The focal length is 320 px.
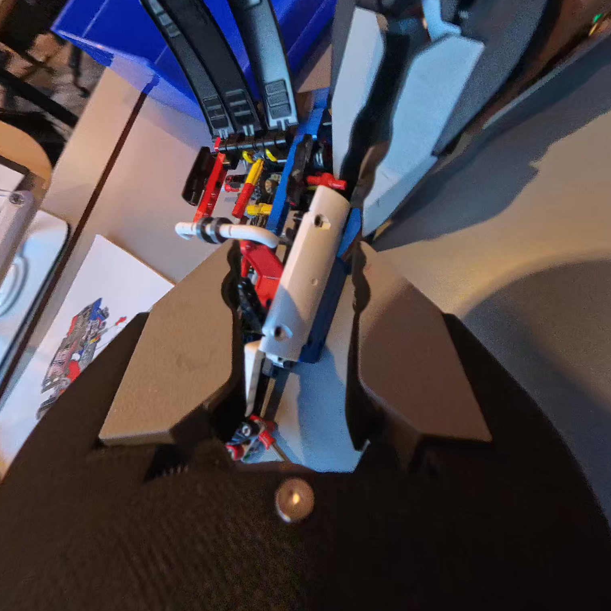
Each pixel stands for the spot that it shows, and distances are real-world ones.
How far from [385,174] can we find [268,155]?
87 mm

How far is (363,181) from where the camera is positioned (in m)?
0.198

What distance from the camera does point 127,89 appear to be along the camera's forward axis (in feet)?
1.415

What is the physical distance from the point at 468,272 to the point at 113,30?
49.9cm

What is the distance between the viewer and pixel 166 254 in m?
0.302

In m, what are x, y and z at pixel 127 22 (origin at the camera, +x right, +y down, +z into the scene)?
(-0.225, -0.360, 0.366)

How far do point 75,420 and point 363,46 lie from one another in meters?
0.179

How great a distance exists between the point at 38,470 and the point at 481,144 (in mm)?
239

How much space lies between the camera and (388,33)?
131mm

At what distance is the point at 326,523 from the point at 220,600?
16 mm

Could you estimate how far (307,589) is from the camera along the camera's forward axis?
46mm

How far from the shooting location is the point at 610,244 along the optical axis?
154 millimetres

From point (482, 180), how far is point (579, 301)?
82 mm

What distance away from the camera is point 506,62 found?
10.6 centimetres

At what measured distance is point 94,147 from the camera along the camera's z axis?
0.432 m

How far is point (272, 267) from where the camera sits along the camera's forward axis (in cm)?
18.9

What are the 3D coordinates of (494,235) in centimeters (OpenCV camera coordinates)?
(10.3, -4.1, 17.7)

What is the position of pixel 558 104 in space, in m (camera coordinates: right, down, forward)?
(0.142, -0.115, 0.174)
